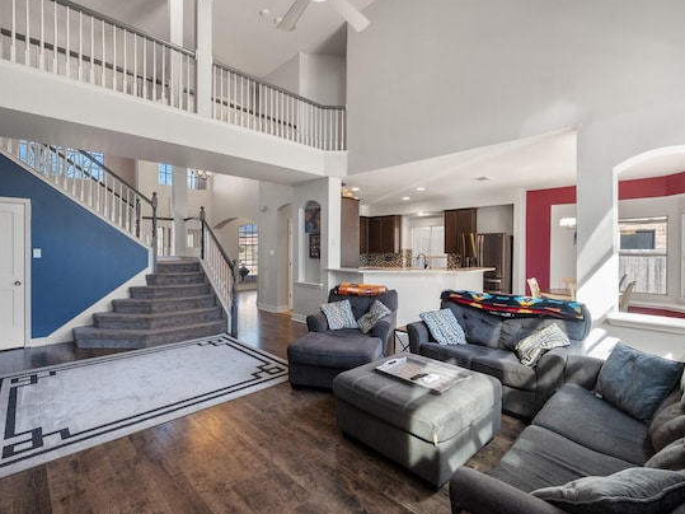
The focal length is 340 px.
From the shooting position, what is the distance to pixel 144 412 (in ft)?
9.53

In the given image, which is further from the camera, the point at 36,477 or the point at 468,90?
the point at 468,90

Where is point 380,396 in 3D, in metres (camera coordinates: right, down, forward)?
(0.25, 0.92, 2.26)

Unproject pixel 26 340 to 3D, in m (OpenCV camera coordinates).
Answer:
(-4.44, 1.16, 4.68)

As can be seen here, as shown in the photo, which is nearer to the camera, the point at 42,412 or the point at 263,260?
the point at 42,412

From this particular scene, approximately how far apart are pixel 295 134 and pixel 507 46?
359 centimetres

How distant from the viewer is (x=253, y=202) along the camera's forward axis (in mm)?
9700

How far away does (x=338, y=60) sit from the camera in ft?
24.0

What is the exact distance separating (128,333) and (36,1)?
5485mm

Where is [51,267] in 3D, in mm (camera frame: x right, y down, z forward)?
(-4230, 155, 4845)

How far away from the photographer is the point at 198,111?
175 inches

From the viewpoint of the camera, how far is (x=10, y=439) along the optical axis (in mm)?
2498

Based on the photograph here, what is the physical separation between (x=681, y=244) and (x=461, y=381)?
5.30m

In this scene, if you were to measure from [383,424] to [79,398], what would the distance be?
114 inches

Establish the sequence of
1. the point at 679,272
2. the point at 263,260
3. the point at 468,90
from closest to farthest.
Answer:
the point at 468,90 < the point at 679,272 < the point at 263,260

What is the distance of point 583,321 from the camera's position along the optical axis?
3163 mm

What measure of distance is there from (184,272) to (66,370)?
254 centimetres

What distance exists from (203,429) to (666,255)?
707 cm

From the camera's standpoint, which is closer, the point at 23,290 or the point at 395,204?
the point at 23,290

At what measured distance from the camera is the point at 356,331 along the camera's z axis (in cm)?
399

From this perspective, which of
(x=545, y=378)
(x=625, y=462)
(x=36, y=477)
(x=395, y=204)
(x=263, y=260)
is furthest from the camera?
(x=395, y=204)

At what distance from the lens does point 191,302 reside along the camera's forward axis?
5601 mm

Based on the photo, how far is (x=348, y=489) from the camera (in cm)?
202
